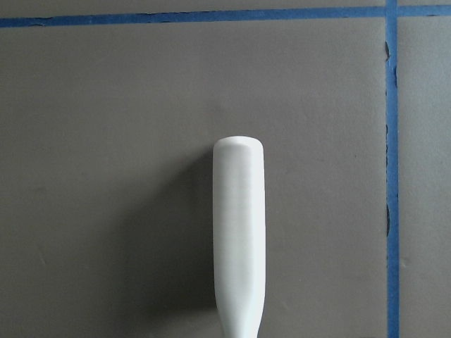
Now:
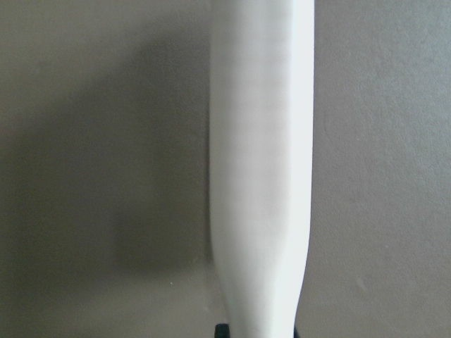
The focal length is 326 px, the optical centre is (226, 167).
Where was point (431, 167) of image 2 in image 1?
[325, 228]
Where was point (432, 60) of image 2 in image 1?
[322, 160]
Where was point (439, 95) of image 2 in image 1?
[328, 182]
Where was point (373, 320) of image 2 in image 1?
[294, 328]
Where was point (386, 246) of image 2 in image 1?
[299, 280]
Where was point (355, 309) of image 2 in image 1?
[282, 321]
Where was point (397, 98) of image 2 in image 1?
[300, 185]
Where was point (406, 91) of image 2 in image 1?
[306, 180]
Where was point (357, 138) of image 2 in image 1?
[277, 211]
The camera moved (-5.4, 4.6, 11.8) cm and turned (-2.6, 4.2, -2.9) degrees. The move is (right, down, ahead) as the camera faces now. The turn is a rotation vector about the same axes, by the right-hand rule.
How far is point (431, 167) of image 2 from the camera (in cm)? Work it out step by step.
In image 1: (325, 228)
Lens distortion: small
Corrected for the turn = (325, 228) rotated by (2.6, -4.2, 2.9) degrees = (296, 216)
Disparity in x = 296 - 431 = -135 px
Pixels from centre = 296 - 226 = 70 px
Depth = (focal length * move right - pixels from centre * move ahead) / disparity = (326 * (-5.4) - 70 * 11.8) / (-135) = (-1760.4 - 826) / (-135) = -2586.4 / (-135) = 19.2 cm
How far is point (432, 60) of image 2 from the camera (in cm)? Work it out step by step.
In image 1: (322, 160)
Lens distortion: small
Corrected for the turn = (322, 160) rotated by (2.6, -4.2, 2.9) degrees = (297, 150)
Disparity in x = 297 - 432 = -135 px
Pixels from centre = 297 - 226 = 71 px
Depth = (focal length * move right - pixels from centre * move ahead) / disparity = (326 * (-5.4) - 71 * 11.8) / (-135) = (-1760.4 - 837.8) / (-135) = -2598.2 / (-135) = 19.2 cm
